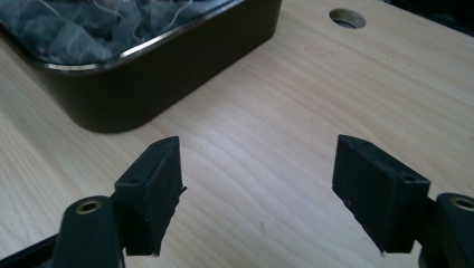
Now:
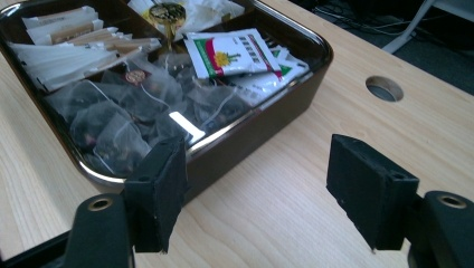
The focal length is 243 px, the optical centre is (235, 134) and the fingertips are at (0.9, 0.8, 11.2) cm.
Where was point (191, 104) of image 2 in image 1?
[146, 15]
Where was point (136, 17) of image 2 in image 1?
out of view
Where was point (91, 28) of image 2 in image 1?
out of view
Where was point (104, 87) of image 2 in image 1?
[55, 4]
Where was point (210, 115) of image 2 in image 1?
[165, 24]
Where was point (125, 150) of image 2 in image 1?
[79, 53]
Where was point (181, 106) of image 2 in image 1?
[136, 18]
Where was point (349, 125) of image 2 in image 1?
[313, 49]
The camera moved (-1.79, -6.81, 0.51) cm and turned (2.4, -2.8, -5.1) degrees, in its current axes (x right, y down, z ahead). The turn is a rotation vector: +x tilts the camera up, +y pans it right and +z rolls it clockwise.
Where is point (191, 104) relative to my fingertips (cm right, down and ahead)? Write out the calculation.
Match in image 1: (146, 15)
Lens distortion: small
Without the rotation = (146, 15) rotated by (-2.4, 2.8, 5.1) degrees = (171, 22)
Shift in y = 22 - 104 = -82 px
Pixels from centre = 22 - 134 = -112 px
Depth = (focal length · move down - pixels from centre · move ahead) / shift = (243 · (-6.81) - (-112) · 0.51) / (-82) = (-1654.83 - (-57.12)) / (-82) = -1597.71 / (-82) = 19.5 cm
Right of the camera = (x - centre x) · depth / focal length = (191 - 235) · 19.5 / 243 = -3.5 cm
Down from the camera = (y - centre y) · depth / focal length = (104 - 134) · 19.5 / 243 = -2.4 cm
Offset = (right, down, depth) - fingertips = (-3.5, -2.4, 19.5) - (0.9, 0.8, 11.2) = (-4.4, -3.2, 8.3) cm
Is that point where the fingertips would close? no
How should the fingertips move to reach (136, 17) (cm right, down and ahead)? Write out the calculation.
Match in image 1: out of view, so can't triangulate
Depth by eye ≈ 27.5 cm
Right of the camera ≈ -11.3 cm
Down from the camera ≈ -13.4 cm
Offset = (right, down, depth) - fingertips = (-11.3, -13.4, 27.5) - (0.9, 0.8, 11.2) = (-12.2, -14.2, 16.3) cm
Is that point where the fingertips would close? no
